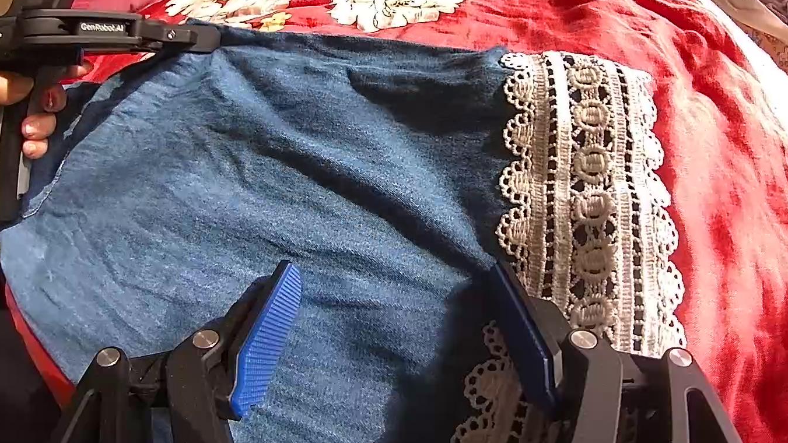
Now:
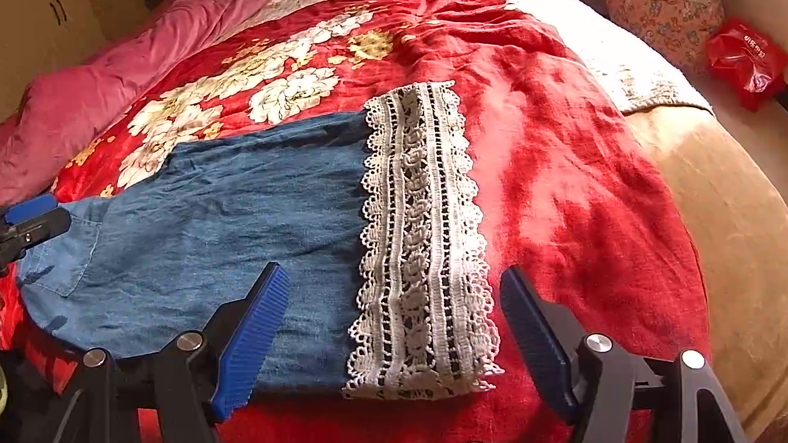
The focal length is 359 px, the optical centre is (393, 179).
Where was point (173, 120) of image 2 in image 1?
[223, 4]
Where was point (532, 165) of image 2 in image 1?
[734, 205]
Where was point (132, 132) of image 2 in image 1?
[170, 11]
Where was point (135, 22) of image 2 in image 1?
out of view
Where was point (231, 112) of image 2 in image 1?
[305, 3]
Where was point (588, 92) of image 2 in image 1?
[776, 127]
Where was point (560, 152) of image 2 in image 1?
[758, 197]
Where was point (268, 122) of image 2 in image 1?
[356, 26]
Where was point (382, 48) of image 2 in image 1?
out of view
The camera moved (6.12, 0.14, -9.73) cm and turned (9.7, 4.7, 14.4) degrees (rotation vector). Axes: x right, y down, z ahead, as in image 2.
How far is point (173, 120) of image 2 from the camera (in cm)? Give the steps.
Match in image 1: (223, 4)
Lens distortion: too large to triangulate
Depth by eye ≈ 43.6 cm
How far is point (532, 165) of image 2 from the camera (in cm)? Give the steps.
Match in image 1: (734, 205)
Lens distortion: too large to triangulate
Depth by eye ≈ 21.5 cm
